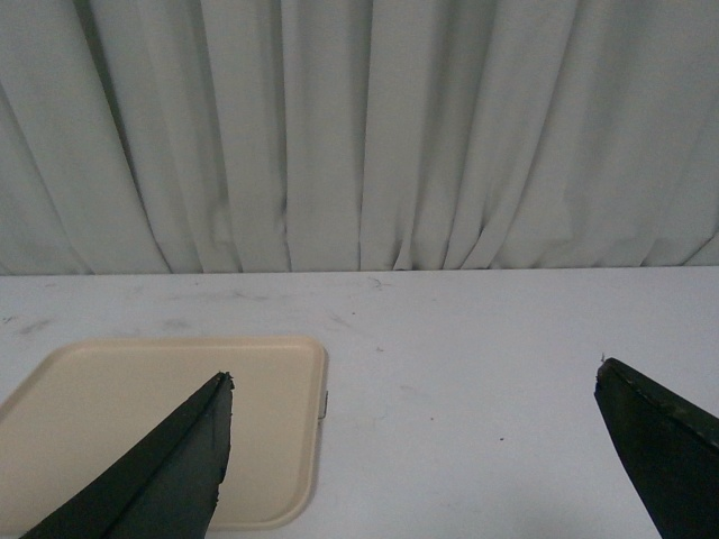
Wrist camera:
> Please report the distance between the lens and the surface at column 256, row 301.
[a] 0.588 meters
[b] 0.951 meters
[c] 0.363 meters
[a] 0.588 meters
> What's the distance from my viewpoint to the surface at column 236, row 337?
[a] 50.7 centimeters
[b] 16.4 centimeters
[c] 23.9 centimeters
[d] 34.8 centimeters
[a] 50.7 centimeters
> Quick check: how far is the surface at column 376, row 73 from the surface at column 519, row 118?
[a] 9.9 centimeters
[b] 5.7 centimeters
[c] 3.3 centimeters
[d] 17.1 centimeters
[d] 17.1 centimeters
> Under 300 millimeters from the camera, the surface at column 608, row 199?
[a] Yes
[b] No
[b] No
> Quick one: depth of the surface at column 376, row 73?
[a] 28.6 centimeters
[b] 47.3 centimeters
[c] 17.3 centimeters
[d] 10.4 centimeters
[b] 47.3 centimeters
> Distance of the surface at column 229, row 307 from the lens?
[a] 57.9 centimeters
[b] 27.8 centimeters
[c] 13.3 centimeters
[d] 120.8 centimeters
[a] 57.9 centimeters
